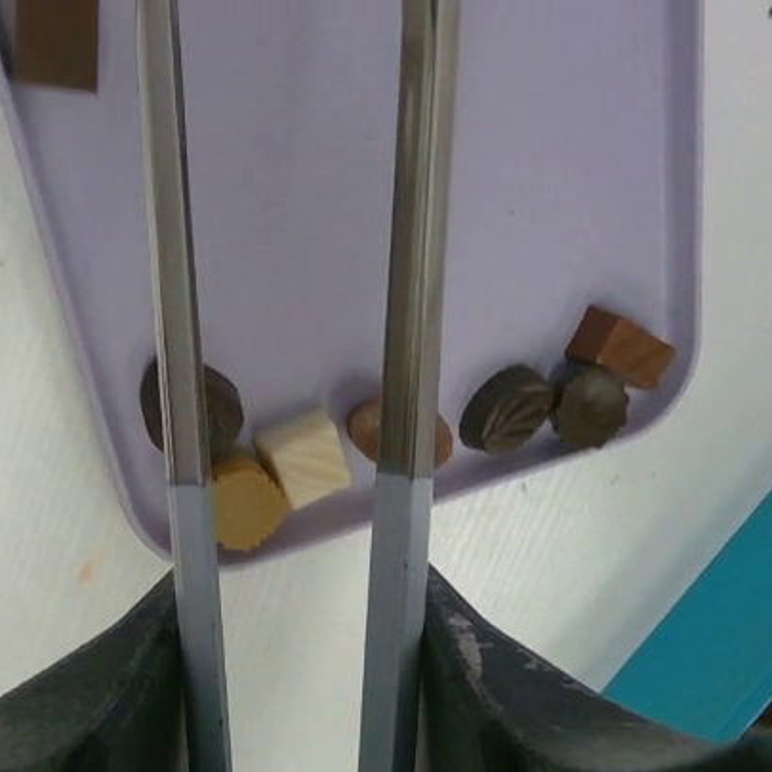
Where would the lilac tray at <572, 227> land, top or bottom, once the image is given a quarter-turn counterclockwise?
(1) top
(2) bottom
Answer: (1)
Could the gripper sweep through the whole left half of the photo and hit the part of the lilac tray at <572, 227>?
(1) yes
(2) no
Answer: (2)
